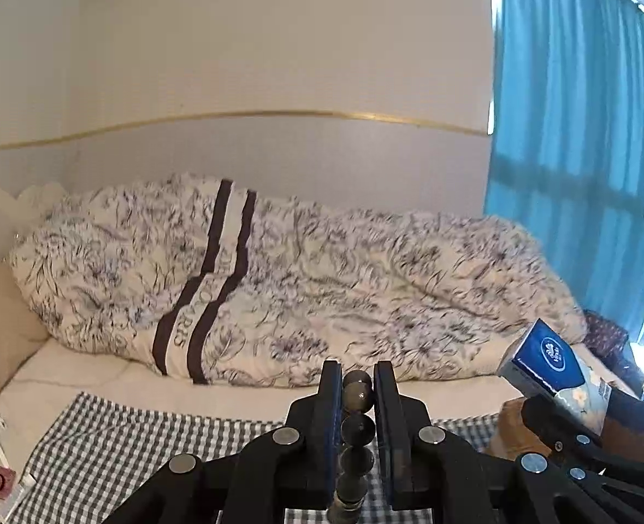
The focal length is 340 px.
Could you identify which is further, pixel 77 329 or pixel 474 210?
pixel 474 210

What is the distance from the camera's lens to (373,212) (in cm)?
107.0

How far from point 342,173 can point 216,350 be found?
2.946ft

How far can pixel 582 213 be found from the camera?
4.545ft

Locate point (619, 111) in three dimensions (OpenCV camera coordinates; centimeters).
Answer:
(160.2, -89.3, 117.2)

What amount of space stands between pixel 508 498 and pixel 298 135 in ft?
4.411

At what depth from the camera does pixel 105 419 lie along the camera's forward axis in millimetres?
480

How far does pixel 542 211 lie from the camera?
1392 millimetres

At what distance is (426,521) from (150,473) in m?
0.417

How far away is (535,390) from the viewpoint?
0.139m

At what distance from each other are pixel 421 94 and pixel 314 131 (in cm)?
46.4

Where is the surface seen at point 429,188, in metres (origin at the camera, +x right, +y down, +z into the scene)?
(0.441, -0.308, 1.329)

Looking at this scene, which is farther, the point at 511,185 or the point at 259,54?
the point at 511,185

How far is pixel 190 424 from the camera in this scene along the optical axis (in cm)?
51.4

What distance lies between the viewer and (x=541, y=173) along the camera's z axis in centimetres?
133.4

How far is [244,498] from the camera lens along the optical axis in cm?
5.4

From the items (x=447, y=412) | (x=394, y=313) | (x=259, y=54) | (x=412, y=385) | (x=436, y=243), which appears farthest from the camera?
(x=259, y=54)

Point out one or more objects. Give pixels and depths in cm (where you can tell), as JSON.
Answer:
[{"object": "blue tissue pack", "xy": [545, 357], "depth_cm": 14.7}, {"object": "grey-and-white checked cloth", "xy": [149, 436], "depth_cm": 47.2}, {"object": "floral duvet", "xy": [313, 294], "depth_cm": 86.7}, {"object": "bed", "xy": [111, 376], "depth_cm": 62.2}, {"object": "bead bracelet", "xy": [354, 436]}]
